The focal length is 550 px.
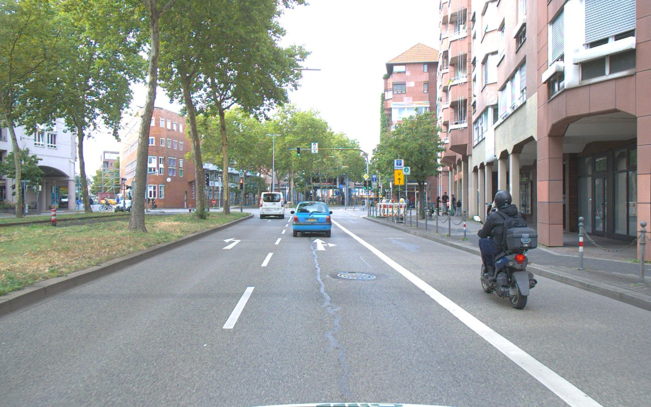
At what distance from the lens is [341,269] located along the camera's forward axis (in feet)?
38.3

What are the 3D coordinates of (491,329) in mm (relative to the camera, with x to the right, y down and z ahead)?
(1946, 1491, 6649)

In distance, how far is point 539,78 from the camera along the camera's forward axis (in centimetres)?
1705

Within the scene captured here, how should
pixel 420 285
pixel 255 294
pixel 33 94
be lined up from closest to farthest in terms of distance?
1. pixel 255 294
2. pixel 420 285
3. pixel 33 94

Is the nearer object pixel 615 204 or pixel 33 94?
pixel 615 204

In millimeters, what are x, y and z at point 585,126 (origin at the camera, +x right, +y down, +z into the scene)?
(7195, -1997, 15494)

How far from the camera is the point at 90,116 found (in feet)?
158

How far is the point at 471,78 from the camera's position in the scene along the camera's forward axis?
36.9 meters

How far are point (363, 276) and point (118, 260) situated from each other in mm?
5182

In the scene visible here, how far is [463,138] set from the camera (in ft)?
124

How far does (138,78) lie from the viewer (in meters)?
49.2

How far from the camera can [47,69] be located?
3811 cm

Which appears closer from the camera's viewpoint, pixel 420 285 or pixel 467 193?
pixel 420 285

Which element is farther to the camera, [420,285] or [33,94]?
[33,94]

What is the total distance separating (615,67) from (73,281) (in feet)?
40.6

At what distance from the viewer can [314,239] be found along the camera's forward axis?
63.3ft

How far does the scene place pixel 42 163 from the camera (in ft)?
217

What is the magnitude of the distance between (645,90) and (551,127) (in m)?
3.66

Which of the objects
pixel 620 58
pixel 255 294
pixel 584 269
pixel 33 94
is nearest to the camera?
pixel 255 294

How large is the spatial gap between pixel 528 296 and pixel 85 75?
41.5m

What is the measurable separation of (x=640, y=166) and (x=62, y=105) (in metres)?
48.4

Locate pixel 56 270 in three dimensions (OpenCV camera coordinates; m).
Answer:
(-4.73, 1.15, 9.43)

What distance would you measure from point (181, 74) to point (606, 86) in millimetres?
23543
